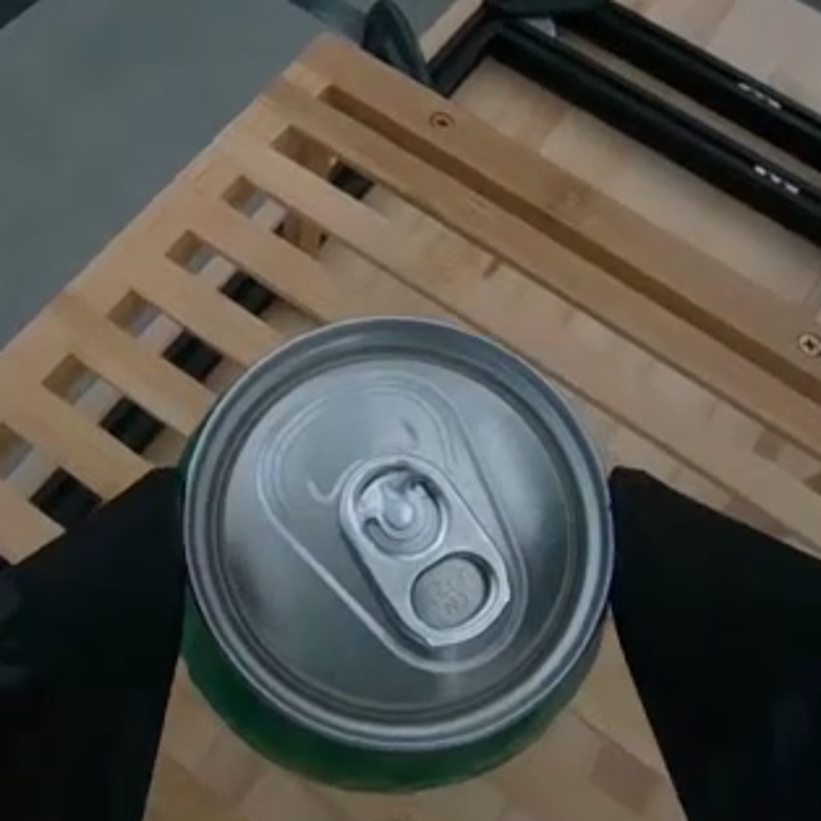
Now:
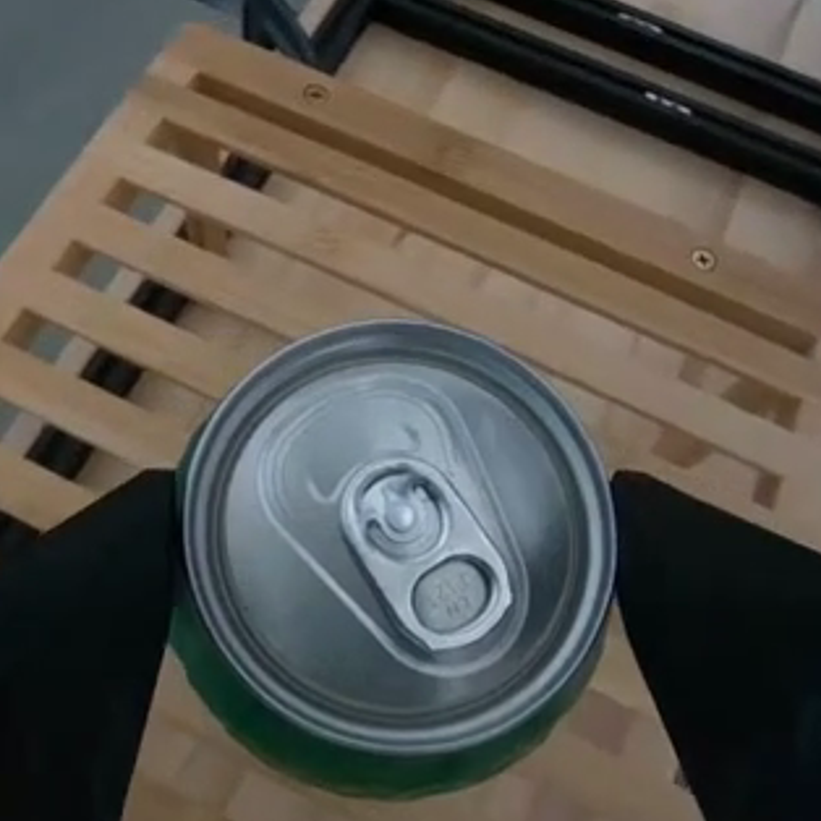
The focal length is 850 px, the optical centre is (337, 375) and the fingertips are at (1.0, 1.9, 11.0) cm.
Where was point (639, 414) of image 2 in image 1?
[710, 480]
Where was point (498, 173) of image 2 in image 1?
[607, 224]
